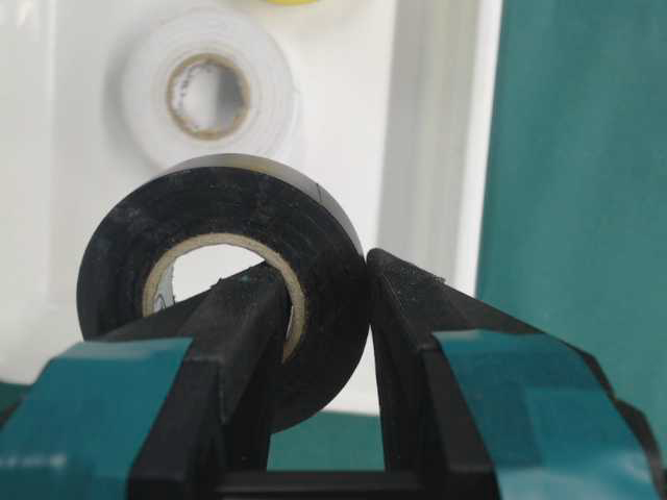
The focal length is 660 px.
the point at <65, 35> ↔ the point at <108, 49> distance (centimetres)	2.2
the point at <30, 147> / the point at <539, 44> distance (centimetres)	24.0
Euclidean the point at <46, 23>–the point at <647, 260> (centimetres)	30.2
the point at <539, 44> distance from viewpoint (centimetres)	30.1
